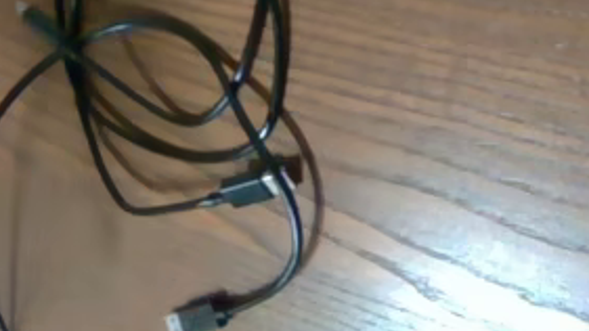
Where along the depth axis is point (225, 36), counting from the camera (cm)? Roughly 32 cm from the viewpoint.
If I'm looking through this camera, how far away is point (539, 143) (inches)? 10 in.
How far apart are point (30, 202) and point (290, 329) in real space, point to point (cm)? roughly 19 cm
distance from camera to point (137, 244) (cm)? Depth: 38 cm.
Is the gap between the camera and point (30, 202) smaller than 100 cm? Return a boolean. true
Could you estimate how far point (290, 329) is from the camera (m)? About 0.33 m.
